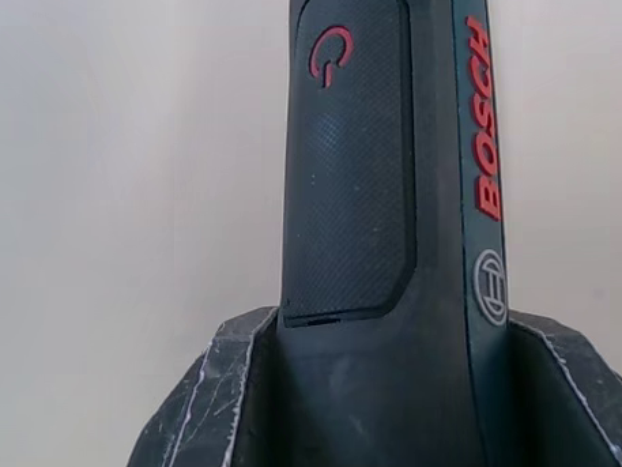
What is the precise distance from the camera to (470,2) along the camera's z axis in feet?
0.28

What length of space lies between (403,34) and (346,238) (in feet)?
0.11

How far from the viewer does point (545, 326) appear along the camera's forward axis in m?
0.08

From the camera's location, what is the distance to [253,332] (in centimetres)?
8.0

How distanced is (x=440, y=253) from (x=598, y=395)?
2.7cm

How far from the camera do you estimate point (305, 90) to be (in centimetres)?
8.7

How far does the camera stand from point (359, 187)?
7.7 cm

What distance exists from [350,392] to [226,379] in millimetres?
16

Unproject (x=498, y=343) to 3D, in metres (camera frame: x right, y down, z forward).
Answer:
(0.027, 0.016, 0.073)

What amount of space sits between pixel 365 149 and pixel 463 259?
0.84 inches

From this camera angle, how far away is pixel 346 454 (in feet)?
0.22

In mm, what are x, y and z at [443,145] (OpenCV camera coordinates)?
(19, -13, 77)

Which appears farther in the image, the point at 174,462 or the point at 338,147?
the point at 338,147

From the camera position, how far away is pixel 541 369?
0.232 ft

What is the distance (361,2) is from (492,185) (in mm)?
35

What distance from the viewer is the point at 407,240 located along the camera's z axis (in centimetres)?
7.3

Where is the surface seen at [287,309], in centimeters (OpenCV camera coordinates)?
(-0.3, 1.2, 8.0)

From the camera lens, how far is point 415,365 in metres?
0.07
